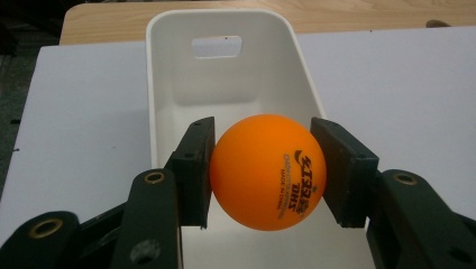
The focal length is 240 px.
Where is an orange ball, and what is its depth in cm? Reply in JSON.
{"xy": [268, 161], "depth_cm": 8.1}
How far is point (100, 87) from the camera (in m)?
0.247
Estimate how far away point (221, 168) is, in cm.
8.7
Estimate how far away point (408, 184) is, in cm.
6.9
